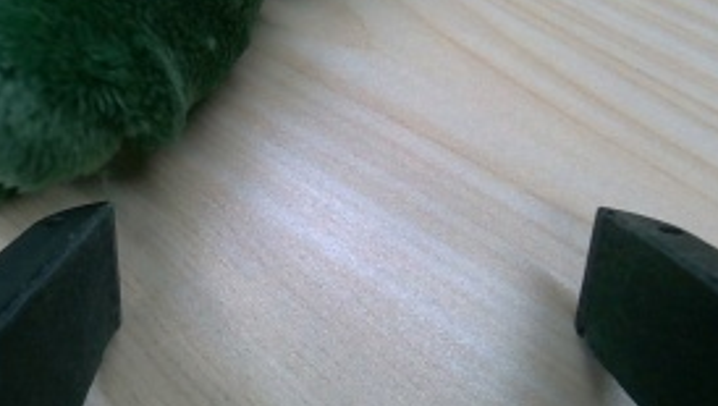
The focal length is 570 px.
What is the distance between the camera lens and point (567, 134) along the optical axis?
0.13 meters

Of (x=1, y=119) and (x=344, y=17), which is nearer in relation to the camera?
(x=1, y=119)

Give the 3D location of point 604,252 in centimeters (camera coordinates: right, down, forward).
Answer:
(3.5, 0.7, 8.6)

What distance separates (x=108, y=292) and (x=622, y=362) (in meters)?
0.07

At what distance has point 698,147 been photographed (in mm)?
129

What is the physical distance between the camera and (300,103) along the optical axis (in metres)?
0.12

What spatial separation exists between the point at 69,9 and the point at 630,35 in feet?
0.41

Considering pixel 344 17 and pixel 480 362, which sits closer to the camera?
pixel 480 362

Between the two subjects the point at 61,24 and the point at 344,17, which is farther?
the point at 344,17

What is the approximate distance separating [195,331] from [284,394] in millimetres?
19

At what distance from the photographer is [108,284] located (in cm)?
8.1

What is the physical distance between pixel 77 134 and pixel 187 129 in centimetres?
3.6

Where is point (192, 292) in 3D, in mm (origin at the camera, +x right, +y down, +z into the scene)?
(-31, 17, 103)

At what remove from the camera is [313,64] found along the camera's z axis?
13.0 cm

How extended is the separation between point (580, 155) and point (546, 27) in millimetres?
36

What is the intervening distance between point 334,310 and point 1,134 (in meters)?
0.06

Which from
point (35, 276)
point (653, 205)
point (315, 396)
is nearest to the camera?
point (35, 276)

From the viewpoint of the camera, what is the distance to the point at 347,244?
0.362 ft

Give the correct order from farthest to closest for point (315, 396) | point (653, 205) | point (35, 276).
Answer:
1. point (653, 205)
2. point (315, 396)
3. point (35, 276)

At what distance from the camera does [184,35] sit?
9.8 cm

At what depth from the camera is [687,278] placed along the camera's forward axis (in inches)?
2.79

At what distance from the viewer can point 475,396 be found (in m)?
0.10

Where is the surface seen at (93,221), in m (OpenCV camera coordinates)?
(-0.037, 0.003, 0.076)
